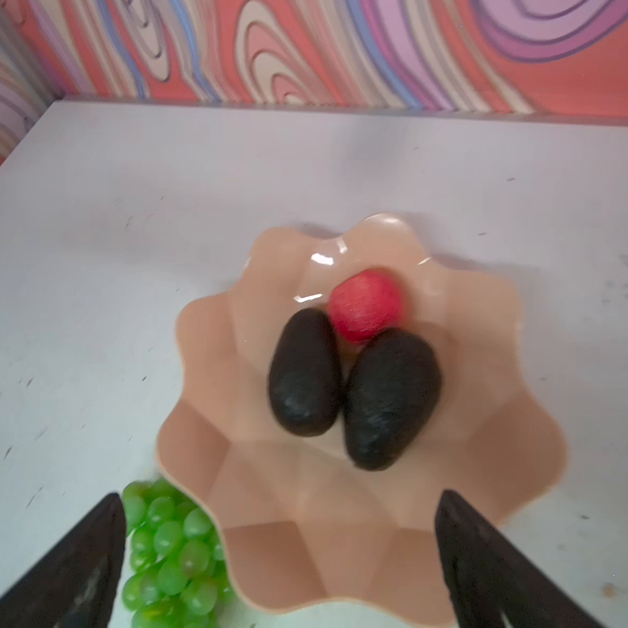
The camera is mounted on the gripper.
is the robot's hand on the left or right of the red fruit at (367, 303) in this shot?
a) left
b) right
a)
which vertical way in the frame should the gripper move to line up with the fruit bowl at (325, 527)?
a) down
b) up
a)
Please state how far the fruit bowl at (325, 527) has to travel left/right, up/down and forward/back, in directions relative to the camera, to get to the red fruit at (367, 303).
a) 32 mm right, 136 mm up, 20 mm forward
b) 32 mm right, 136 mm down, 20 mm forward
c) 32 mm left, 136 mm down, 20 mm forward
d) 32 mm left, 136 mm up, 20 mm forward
a)
